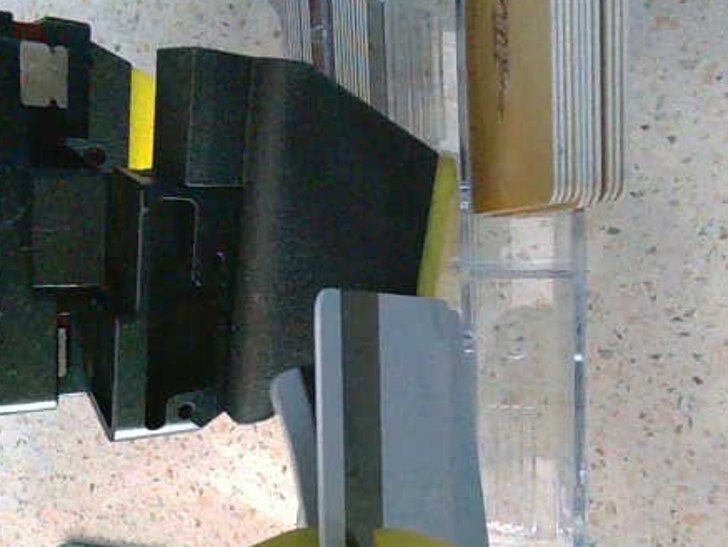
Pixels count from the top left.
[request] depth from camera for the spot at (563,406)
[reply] 0.21 metres
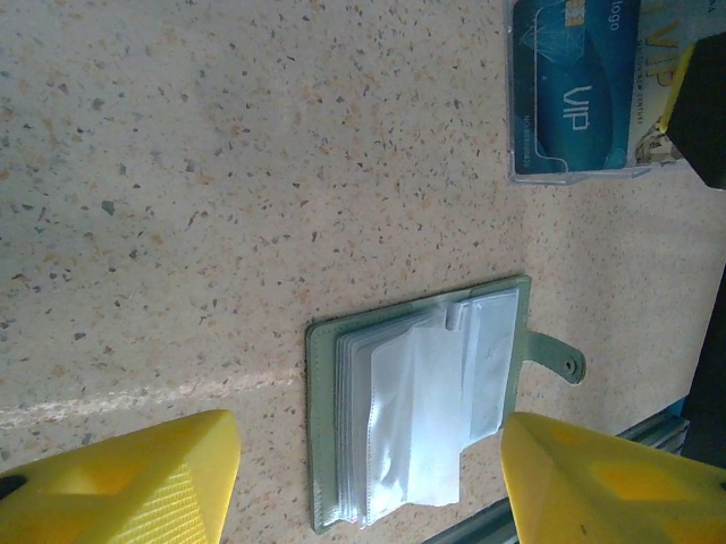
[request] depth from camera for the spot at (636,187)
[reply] 0.36 metres
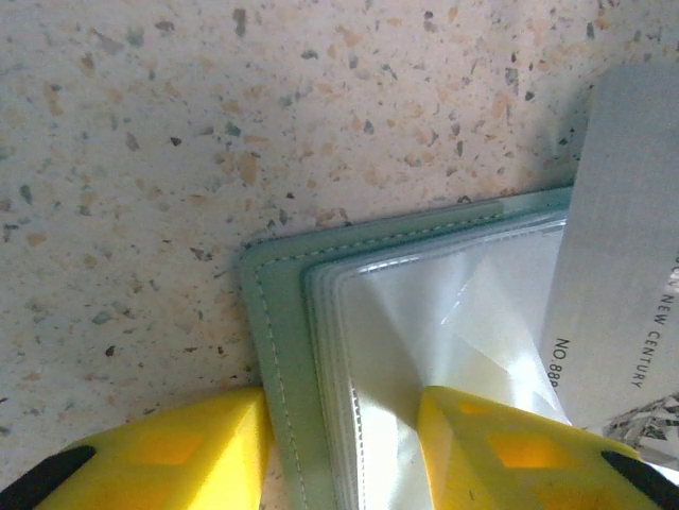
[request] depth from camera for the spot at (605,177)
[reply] 0.08 metres
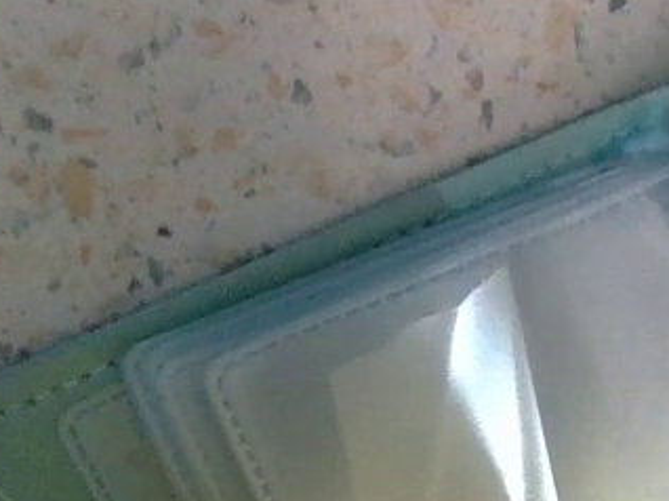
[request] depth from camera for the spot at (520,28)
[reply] 0.09 metres
